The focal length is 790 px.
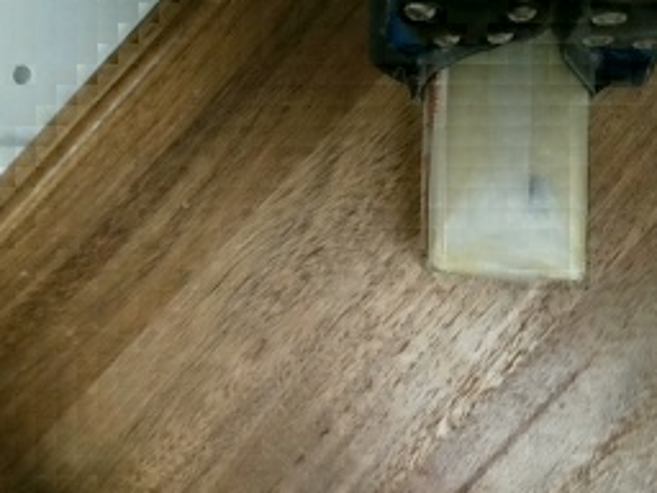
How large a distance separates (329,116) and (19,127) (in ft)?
0.353

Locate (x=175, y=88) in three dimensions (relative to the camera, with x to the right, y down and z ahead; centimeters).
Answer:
(-4.7, -4.9, 24.5)

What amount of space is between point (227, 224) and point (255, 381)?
0.158 ft

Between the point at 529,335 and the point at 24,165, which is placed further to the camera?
the point at 24,165

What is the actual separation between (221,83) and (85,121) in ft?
0.149

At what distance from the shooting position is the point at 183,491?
23.9 centimetres

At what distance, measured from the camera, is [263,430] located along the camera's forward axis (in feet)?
0.780

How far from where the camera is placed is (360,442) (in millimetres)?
234

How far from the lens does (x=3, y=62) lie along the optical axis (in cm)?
26.9

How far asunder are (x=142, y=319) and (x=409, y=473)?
9.3cm

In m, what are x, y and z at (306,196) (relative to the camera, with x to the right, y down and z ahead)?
(-0.007, -0.015, 0.239)

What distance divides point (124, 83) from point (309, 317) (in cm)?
9.3

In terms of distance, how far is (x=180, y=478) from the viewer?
0.786 feet

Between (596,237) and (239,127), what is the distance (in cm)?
11.1

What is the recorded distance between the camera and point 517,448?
0.228 m

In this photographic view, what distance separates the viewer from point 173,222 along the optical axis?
244mm

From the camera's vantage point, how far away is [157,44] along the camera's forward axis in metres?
0.248

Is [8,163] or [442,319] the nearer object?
[442,319]

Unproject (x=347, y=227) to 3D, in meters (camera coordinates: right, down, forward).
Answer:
(0.006, -0.006, 0.237)

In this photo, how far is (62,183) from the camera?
25.0 centimetres

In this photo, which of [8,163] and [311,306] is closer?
[311,306]
